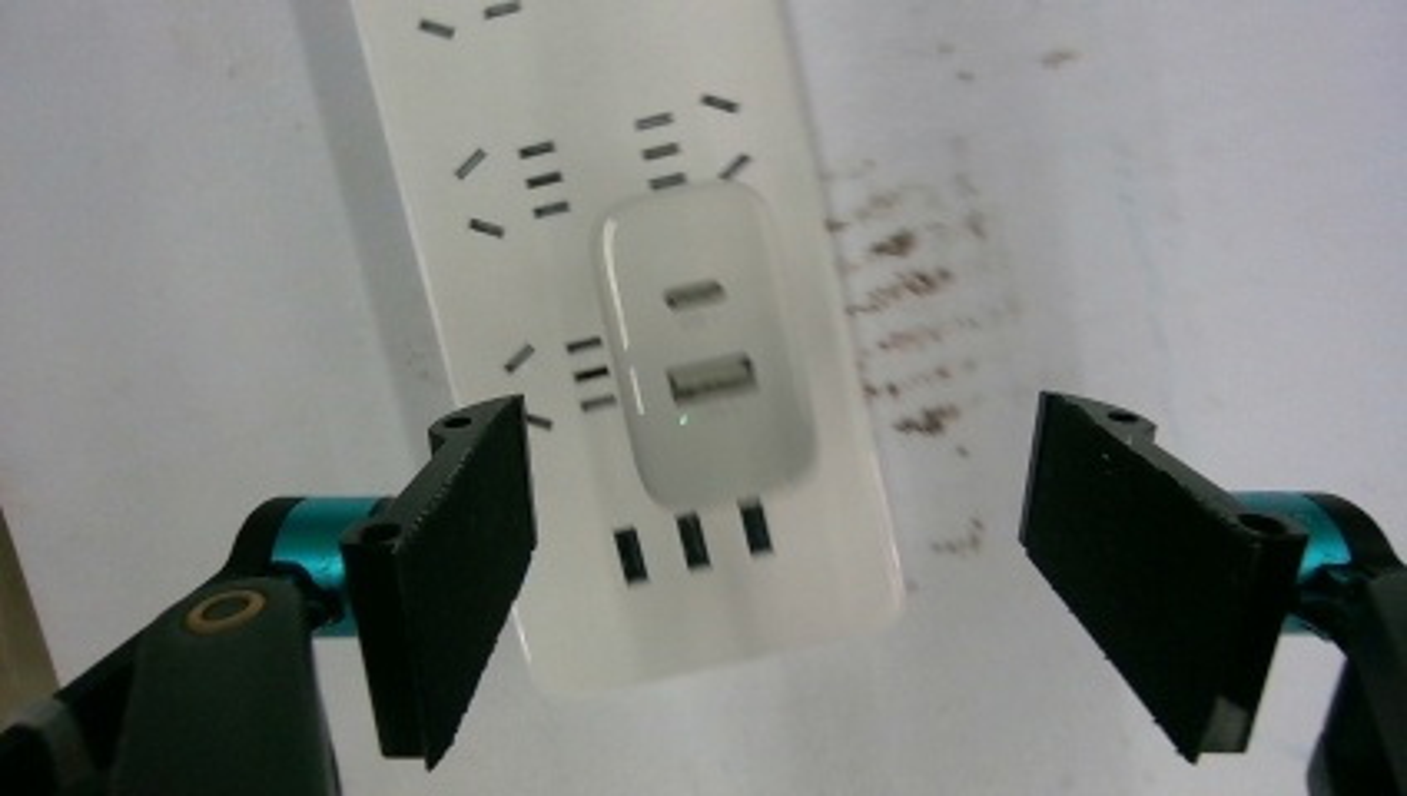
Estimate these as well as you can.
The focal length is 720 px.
The span of the white charger at (x=705, y=346) from edge to edge is 1.5 inches.
The maximum extent of the white charger at (x=705, y=346) is roughly 2.6 inches.
The range from the camera to the white charger at (x=705, y=346) is 6.0 inches.
